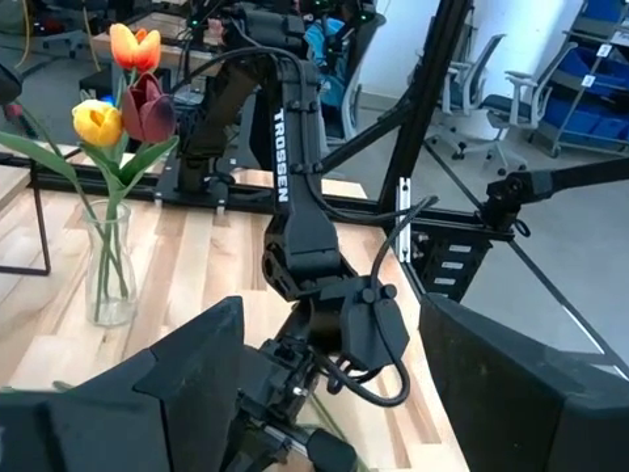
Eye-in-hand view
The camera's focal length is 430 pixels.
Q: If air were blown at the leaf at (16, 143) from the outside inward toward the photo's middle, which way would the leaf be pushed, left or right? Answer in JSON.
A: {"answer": "right"}
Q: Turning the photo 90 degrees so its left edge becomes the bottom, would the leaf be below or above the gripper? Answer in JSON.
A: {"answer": "below"}
